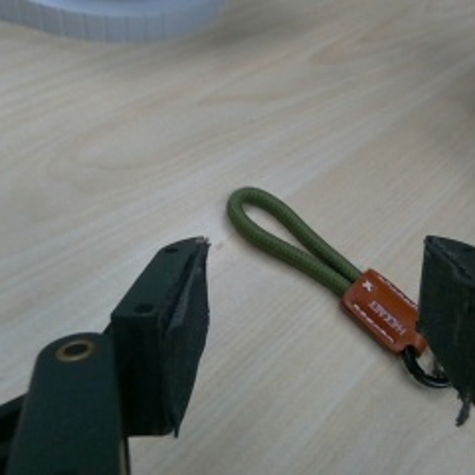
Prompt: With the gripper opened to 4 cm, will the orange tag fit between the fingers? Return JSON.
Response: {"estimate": true}

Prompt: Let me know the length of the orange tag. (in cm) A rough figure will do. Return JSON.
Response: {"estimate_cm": 4}

